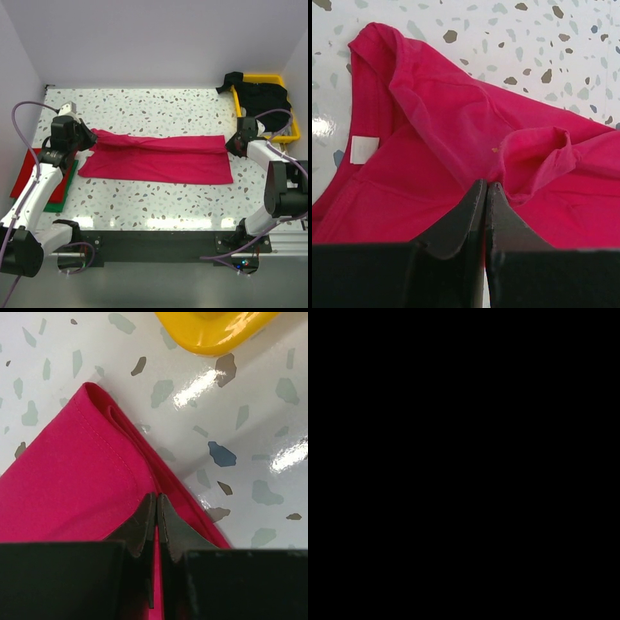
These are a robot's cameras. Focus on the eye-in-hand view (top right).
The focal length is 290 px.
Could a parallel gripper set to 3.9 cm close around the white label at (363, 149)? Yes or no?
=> Yes.
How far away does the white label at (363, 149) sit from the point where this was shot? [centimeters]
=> 27.4 cm.
